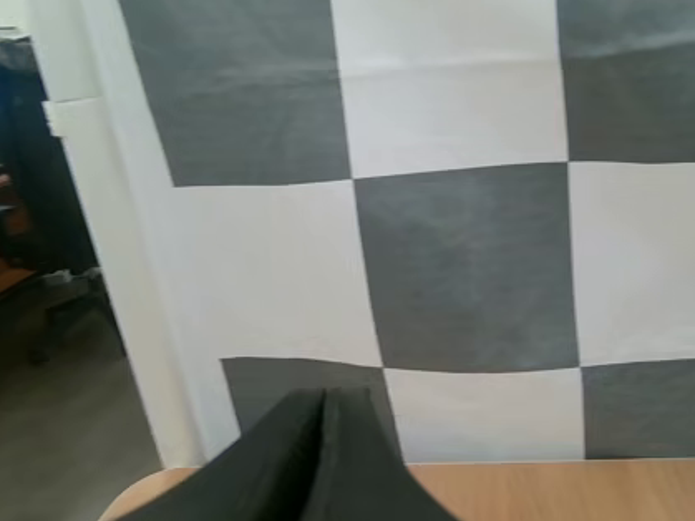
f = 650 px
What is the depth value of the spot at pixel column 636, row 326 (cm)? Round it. 46 centimeters
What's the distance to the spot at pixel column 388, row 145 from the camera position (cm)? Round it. 46 centimeters
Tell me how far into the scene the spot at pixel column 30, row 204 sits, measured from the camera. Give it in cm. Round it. 243 centimeters
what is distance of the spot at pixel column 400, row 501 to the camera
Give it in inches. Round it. 3 inches
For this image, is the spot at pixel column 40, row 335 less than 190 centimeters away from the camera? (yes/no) no
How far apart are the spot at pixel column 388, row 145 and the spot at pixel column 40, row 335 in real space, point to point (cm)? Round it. 299 centimeters
